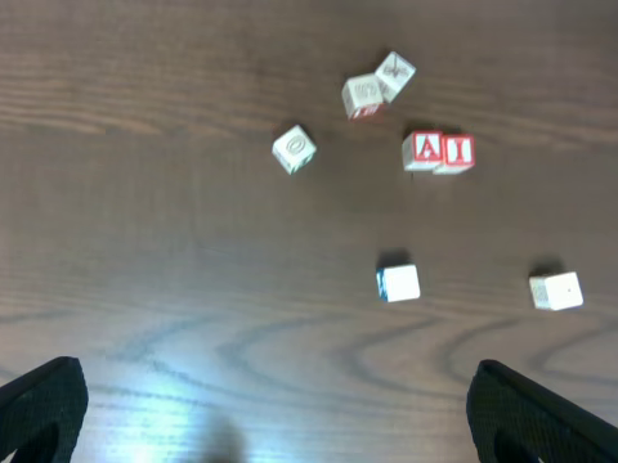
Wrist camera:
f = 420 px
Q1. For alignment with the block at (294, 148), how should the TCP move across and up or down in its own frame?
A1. The alignment correction needed for the block at (294, 148) in the end effector's frame is 0.020 meters to the right and 0.031 meters down.

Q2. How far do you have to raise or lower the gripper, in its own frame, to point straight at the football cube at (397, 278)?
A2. The up/down offset of the football cube at (397, 278) from the tool axis, in the tool frame, is 0.137 meters down.

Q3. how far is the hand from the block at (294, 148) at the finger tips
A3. Distance from the fingertips to the block at (294, 148): 0.323 meters.

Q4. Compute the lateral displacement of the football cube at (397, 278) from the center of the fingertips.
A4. I need to move sideways to line up with the football cube at (397, 278), and the move is 0.115 meters to the right.

